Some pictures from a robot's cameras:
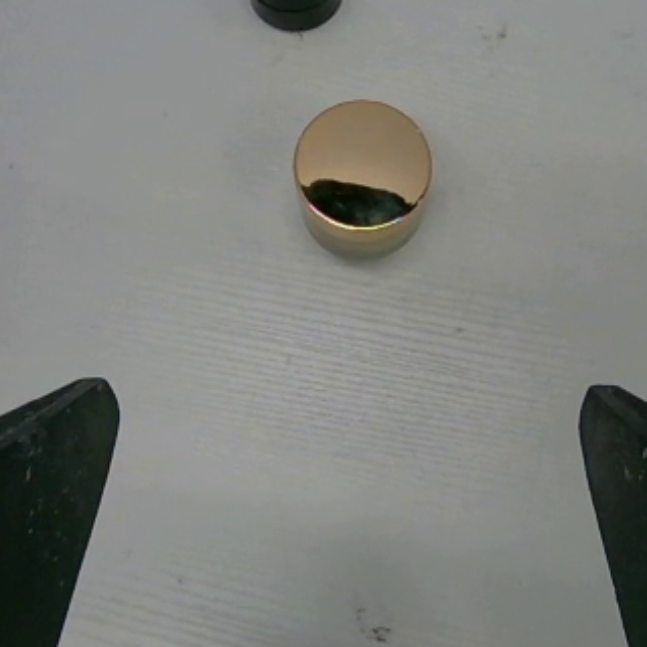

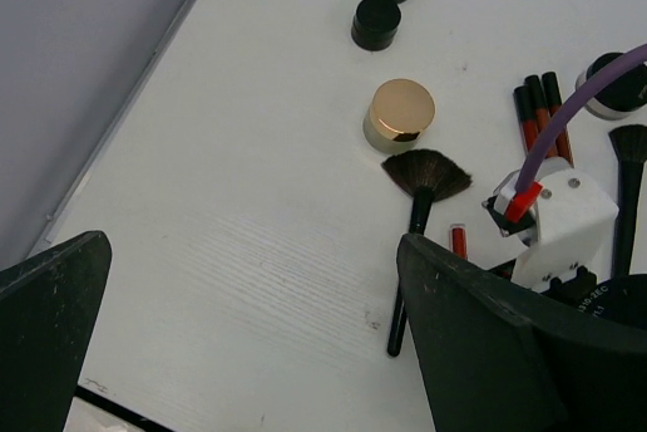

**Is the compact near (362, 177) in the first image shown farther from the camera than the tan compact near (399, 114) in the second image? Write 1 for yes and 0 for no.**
0

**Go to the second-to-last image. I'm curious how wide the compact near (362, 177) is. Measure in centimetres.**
~5.4 centimetres.

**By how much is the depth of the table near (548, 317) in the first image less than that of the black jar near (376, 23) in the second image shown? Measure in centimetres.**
12.7 centimetres.

